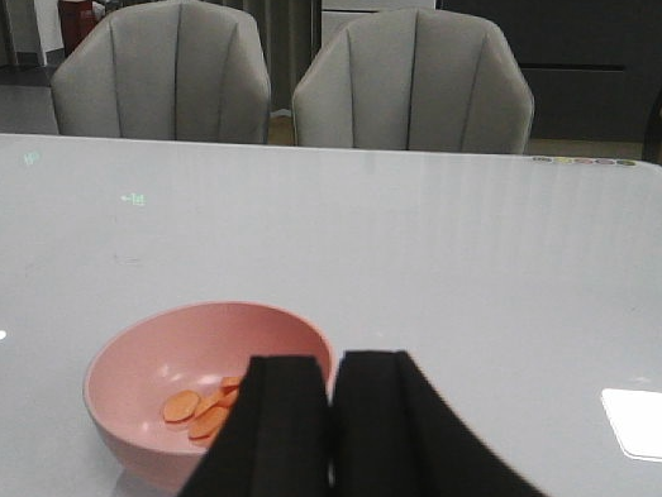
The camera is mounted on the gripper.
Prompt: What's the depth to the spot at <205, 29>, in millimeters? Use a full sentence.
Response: Measured from the camera, the spot at <205, 29> is 1273mm away.

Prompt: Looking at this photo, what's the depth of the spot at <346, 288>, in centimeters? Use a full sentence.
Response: From the lens, the spot at <346, 288> is about 52.9cm away.

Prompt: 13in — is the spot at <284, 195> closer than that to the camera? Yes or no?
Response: No

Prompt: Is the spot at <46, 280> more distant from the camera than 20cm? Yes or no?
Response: Yes

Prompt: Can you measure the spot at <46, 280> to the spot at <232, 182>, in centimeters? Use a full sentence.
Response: A string stretched from the spot at <46, 280> to the spot at <232, 182> would measure 27.9cm.

